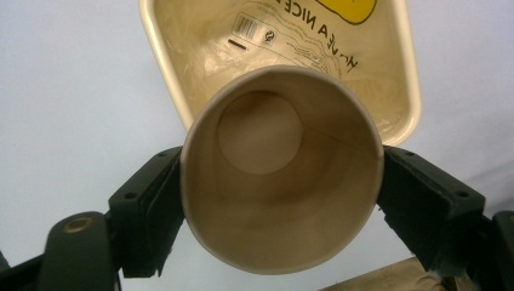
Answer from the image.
**Question:** Quick check: is the tan paper cup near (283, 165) less than 1 in wide?
**Answer:** no

**Question:** To be placed on the cream square bin near (218, 39), does the tan paper cup have to go down or up in the frame?
**Answer:** up

**Question:** would the tan paper cup travel farther from the camera or closer to it on its way to the cream square bin near (218, 39)?
**Answer:** farther

